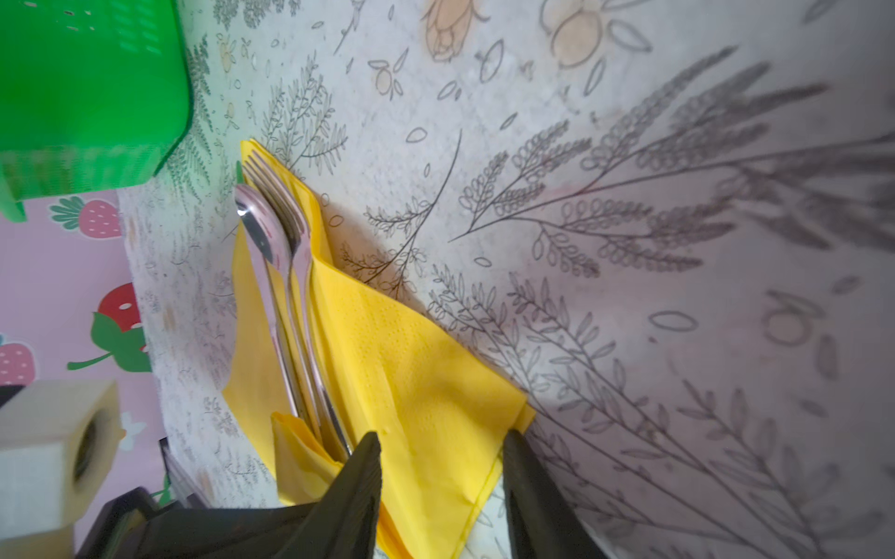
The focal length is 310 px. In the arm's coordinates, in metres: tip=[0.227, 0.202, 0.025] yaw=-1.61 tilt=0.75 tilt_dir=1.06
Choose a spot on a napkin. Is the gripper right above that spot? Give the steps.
Napkin: pixel (411, 389)
Spot straight below the gripper: (465, 429)
Offset right in the picture ≈ -0.022 m
Offset up in the picture ≈ 0.007 m
Picture right, in the arm's axes = (cos(yaw), sin(yaw)) = (cos(-1.61), sin(-1.61)) = (-0.039, -0.999)
Picture up, in the arm's axes = (-sin(yaw), cos(yaw)) = (0.999, -0.039)
Move = offset right × picture right + offset up × picture up = -0.022 × (-0.039, -0.999) + 0.007 × (0.999, -0.039) = (0.008, 0.022) m
Goal = tip + move = (0.227, 0.202) + (0.008, 0.022) = (0.235, 0.224) m
Distance to move = √(0.008² + 0.022²) = 0.023 m
Lined up (within 0.02 m)? 0.023 ≥ 0.02, so no
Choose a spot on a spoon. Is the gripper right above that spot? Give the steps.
Spoon: pixel (268, 247)
Spot straight below the gripper: (465, 429)
Offset right in the picture ≈ -0.115 m
Offset up in the picture ≈ 0.053 m
Picture right, in the arm's axes = (cos(yaw), sin(yaw)) = (cos(-1.61), sin(-1.61)) = (-0.039, -0.999)
Picture up, in the arm's axes = (-sin(yaw), cos(yaw)) = (0.999, -0.039)
Move = offset right × picture right + offset up × picture up = -0.115 × (-0.039, -0.999) + 0.053 × (0.999, -0.039) = (0.057, 0.113) m
Goal = tip + move = (0.227, 0.202) + (0.057, 0.113) = (0.284, 0.315) m
Distance to move = √(0.057² + 0.113²) = 0.127 m
Lined up (within 0.02 m)? 0.127 ≥ 0.02, so no
